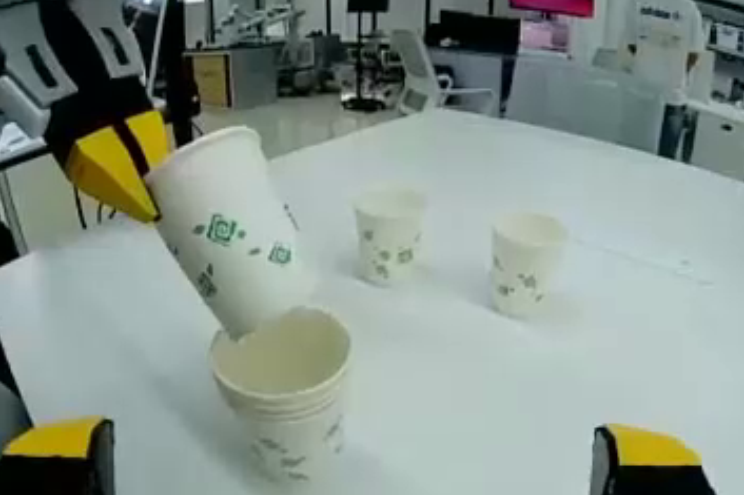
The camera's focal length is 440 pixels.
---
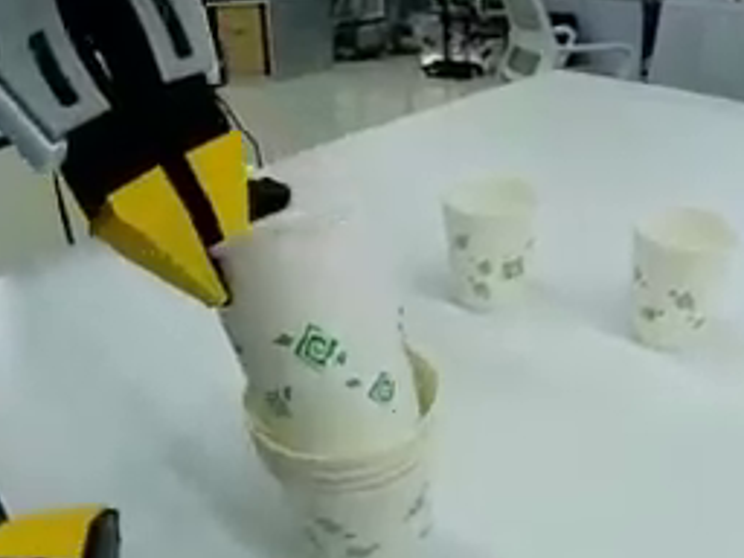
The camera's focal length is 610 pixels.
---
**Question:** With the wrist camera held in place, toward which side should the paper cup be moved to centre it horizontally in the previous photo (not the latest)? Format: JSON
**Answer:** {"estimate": "right"}

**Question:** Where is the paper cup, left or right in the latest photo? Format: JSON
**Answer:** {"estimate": "right"}

